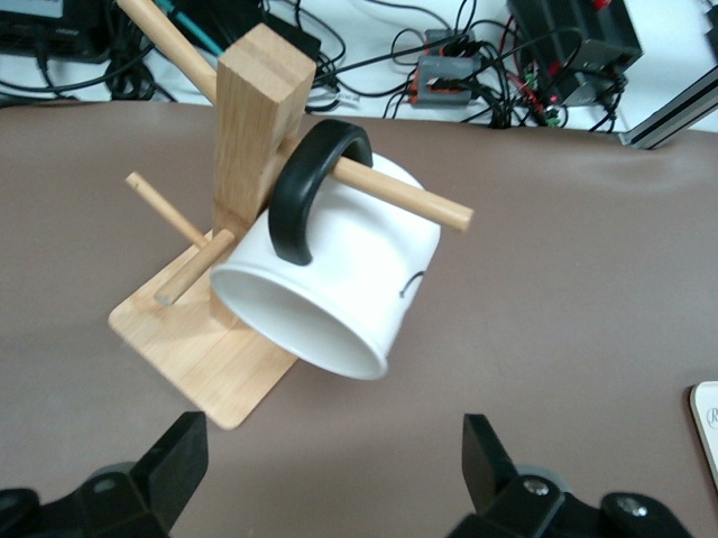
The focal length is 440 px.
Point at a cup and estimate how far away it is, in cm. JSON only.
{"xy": [330, 302], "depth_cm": 17.4}
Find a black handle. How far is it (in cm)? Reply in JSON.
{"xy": [332, 139], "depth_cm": 16.3}
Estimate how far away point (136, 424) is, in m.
0.391
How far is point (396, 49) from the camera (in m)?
0.670
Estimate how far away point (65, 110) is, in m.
0.471
